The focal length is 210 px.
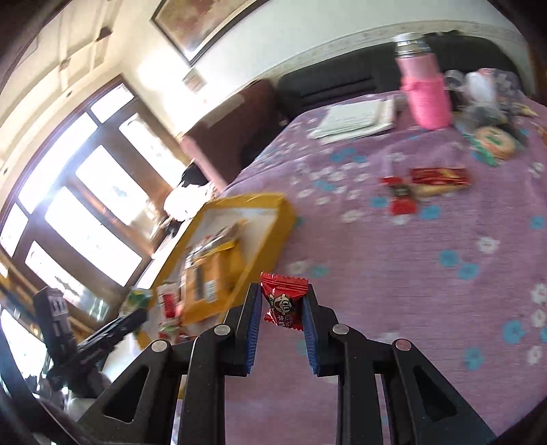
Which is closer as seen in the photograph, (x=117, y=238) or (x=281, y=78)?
(x=281, y=78)

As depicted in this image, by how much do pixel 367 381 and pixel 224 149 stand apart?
60.36 inches

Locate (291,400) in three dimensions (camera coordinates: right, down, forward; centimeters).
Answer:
(1.2, 16.0, 15.8)

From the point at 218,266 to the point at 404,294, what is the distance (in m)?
0.224

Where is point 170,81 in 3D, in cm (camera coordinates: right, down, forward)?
(-142.6, -201.8, 194.3)

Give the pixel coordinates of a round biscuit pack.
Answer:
[494,140]

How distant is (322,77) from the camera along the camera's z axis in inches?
45.76

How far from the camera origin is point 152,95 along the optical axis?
2.244 m

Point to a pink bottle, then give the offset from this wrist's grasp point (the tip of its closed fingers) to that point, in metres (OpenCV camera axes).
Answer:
(425, 96), offset (0.247, -0.271, 0.101)

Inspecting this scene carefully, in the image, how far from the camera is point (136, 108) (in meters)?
2.282

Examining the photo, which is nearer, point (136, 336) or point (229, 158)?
point (136, 336)

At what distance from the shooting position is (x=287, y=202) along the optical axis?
0.997ft

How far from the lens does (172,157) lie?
2919 mm

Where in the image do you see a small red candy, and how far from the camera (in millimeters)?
(282, 300), 104 millimeters

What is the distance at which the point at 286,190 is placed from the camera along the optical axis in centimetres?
38.9

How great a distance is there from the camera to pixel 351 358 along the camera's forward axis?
0.196 ft

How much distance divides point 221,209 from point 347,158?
270 mm

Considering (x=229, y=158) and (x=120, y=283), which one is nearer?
(x=229, y=158)

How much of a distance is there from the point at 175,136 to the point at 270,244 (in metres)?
3.500

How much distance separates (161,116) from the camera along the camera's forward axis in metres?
2.599
